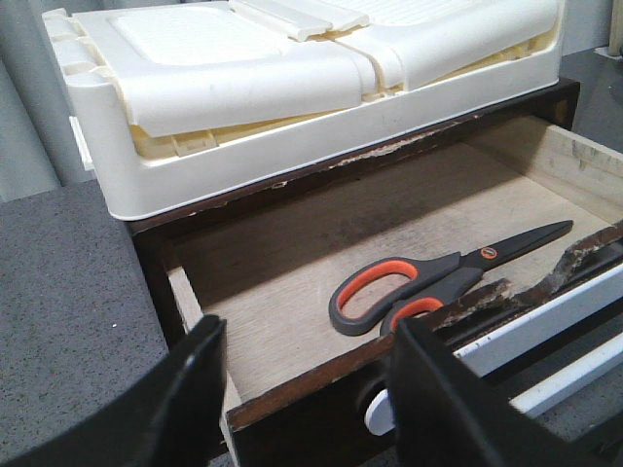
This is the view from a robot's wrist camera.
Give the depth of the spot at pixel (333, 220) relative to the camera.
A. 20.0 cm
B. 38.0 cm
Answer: B. 38.0 cm
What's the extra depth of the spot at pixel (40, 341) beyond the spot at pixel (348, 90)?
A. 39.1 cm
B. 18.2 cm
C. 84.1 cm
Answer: B. 18.2 cm
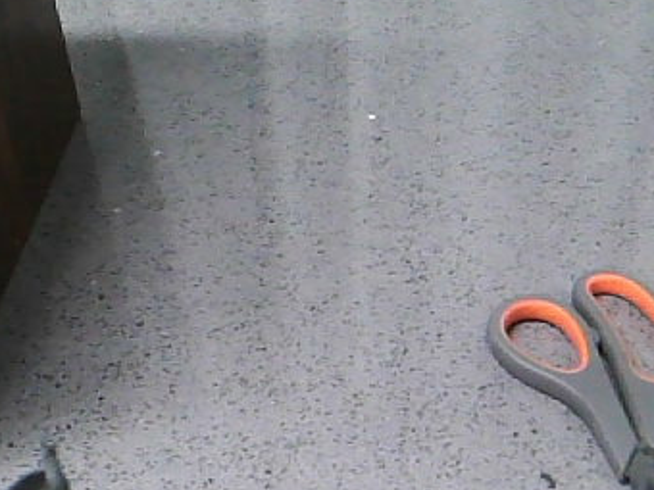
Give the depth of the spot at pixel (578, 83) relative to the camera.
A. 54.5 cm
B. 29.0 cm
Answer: A. 54.5 cm
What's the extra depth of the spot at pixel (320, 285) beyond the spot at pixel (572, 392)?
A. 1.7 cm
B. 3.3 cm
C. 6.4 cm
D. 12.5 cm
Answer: C. 6.4 cm
